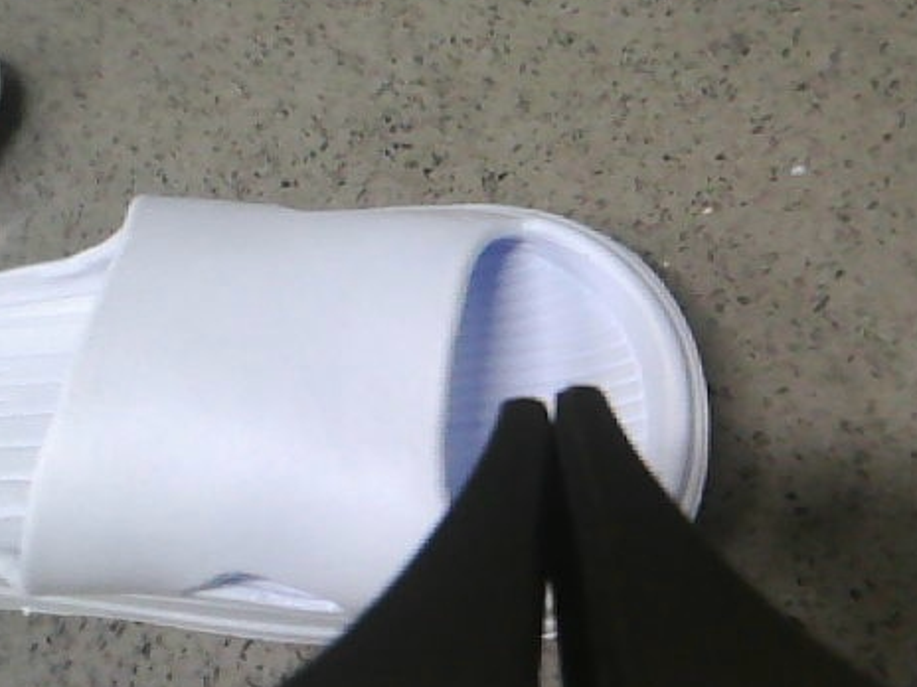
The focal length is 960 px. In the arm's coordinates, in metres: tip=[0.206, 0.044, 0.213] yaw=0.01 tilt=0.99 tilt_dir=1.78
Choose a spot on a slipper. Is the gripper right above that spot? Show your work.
Slipper: at (206, 421)
Spot straight below the gripper: (708, 622)
Offset right in the image ~ -0.084 m
Offset up in the image ~ 0.033 m
Image right, in the arm's axes = (cos(yaw), sin(yaw)) = (cos(0.01), sin(0.01)) = (1.000, 0.010)
Image up, in the arm's axes = (-sin(yaw), cos(yaw)) = (-0.010, 1.000)
Move = offset right * image right + offset up * image up = -0.084 * (1.000, 0.010) + 0.033 * (-0.010, 1.000) = (-0.084, 0.032) m
New position = tip + move = (0.206, 0.044) + (-0.084, 0.032) = (0.122, 0.076) m
Distance to move = sqrt((-0.084)**2 + 0.032**2) = 0.090 m
Lined up (within 0.02 m)? 0.090 >= 0.02, so no
